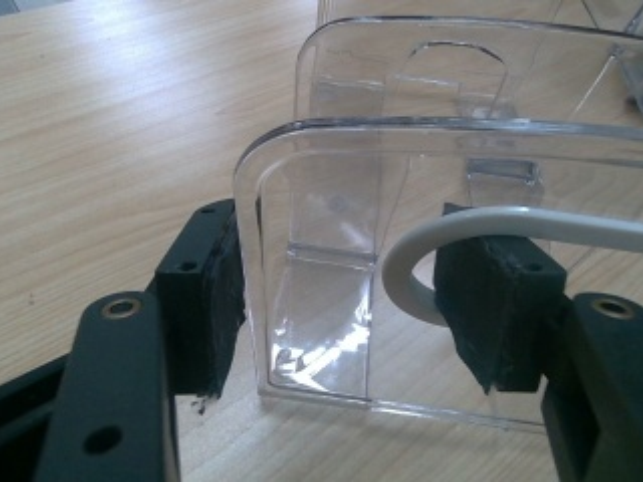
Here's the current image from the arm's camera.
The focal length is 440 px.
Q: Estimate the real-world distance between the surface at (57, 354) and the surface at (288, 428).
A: 0.107 metres
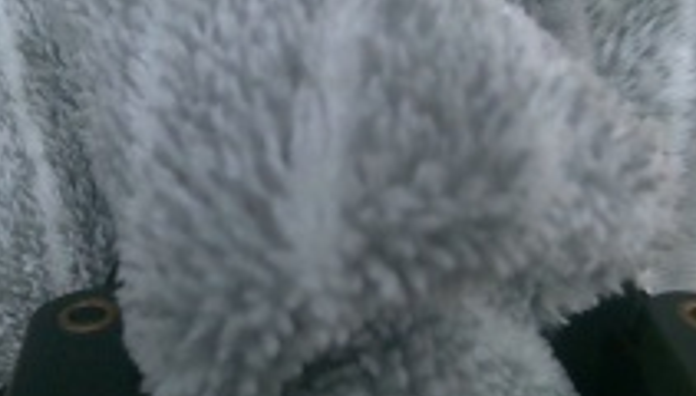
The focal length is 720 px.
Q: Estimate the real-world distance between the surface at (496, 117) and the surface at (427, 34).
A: 0.011 metres
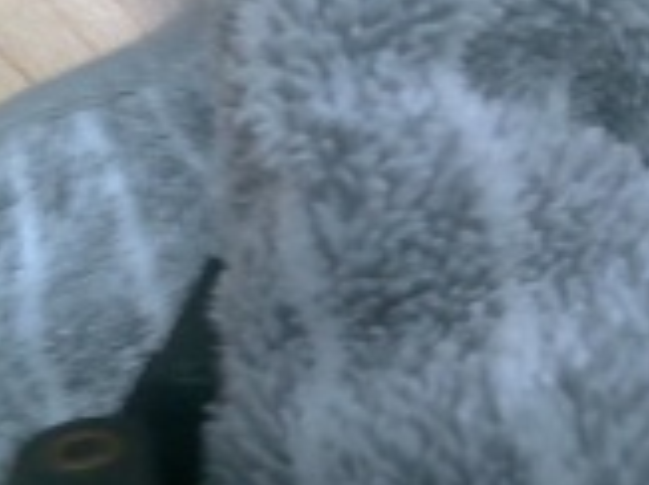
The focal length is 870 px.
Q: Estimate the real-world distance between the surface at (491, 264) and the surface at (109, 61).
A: 0.063 metres
